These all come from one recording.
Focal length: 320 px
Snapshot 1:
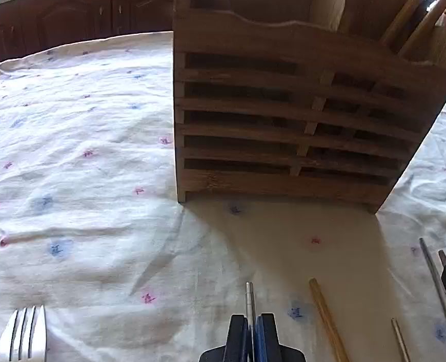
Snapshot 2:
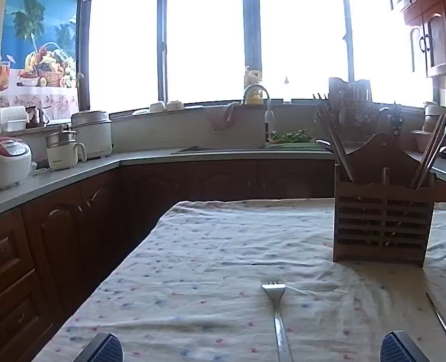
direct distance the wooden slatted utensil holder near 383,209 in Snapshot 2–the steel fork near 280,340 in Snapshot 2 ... 23.7 cm
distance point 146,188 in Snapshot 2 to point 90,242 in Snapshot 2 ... 41.5 cm
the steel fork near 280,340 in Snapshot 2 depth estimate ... 26.3 cm
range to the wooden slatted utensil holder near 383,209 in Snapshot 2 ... 39.1 cm
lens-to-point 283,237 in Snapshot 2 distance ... 52.3 cm
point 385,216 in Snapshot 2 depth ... 39.1 cm
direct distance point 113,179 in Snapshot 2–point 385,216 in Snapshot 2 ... 138.4 cm
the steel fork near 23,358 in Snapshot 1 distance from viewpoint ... 10.5 cm
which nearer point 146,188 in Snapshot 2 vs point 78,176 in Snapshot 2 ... point 78,176 in Snapshot 2
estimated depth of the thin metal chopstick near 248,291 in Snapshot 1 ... 15.4 cm
